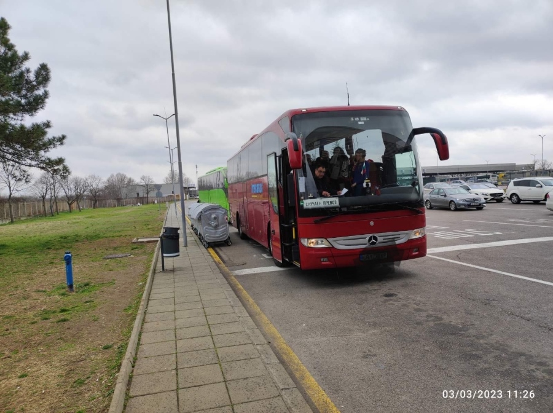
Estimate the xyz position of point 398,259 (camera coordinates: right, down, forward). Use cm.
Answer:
(233, 100, 777)

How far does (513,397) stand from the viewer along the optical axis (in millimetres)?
3484

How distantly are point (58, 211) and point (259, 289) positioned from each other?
6435cm

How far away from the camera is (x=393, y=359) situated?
4.40 m

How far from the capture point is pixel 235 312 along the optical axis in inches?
244

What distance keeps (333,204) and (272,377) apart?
12.9 feet

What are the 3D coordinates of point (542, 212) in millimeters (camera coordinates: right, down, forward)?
(12860, 282, 19672)

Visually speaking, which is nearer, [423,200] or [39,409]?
[39,409]

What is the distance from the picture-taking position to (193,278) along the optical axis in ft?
29.9

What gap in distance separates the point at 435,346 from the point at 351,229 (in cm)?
307

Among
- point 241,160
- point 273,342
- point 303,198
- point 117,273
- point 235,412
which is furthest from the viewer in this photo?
point 241,160

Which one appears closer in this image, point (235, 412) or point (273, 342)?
point (235, 412)

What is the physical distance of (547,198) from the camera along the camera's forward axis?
18.3 meters

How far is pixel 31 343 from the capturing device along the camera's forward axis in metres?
5.40

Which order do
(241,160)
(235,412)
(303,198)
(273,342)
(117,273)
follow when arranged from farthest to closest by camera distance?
(241,160) > (117,273) > (303,198) > (273,342) > (235,412)

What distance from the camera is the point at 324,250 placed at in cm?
743

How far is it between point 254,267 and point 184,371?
20.7 ft

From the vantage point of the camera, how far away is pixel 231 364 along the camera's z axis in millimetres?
4273

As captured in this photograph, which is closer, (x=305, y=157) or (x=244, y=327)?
(x=244, y=327)

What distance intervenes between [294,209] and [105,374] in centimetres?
458

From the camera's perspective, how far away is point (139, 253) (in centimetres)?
1378

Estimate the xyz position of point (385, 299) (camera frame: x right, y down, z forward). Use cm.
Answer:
(181, 154, 674)

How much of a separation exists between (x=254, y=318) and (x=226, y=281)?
2801mm
